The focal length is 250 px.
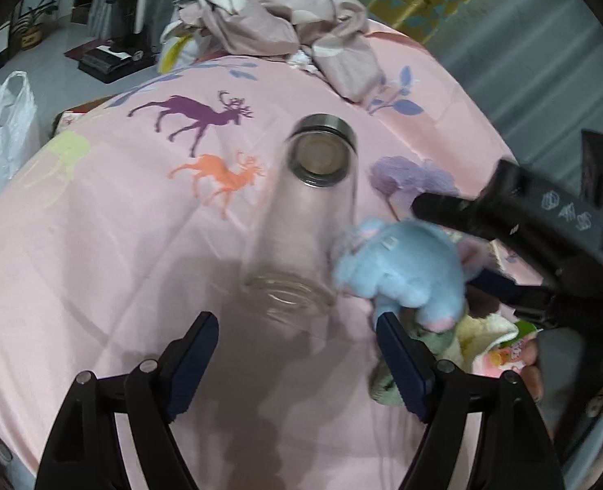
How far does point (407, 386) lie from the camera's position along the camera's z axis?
7.3cm

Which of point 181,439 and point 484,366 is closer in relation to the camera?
point 181,439

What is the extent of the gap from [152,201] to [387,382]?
0.20 m

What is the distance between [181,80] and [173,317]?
24.1 cm

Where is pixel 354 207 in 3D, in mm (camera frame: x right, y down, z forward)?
(55, -39, 252)

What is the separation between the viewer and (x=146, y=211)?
0.14 m

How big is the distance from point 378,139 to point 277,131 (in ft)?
0.69

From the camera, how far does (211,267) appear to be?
0.481 ft

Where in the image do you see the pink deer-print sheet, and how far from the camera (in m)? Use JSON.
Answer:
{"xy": [116, 236], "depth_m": 0.117}

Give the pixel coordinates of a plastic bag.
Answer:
[2, 134]

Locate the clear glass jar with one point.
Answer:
(299, 244)

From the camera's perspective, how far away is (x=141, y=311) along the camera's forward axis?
0.361 ft

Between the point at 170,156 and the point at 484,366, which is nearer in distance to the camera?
the point at 170,156

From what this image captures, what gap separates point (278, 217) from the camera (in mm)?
194

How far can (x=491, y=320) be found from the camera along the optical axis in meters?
0.22

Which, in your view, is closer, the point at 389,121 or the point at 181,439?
the point at 181,439

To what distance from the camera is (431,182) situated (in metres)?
0.26

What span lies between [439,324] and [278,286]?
105mm

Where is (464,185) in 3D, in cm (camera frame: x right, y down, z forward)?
(39.5, -14.7, 50.4)

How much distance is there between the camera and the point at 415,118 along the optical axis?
449mm
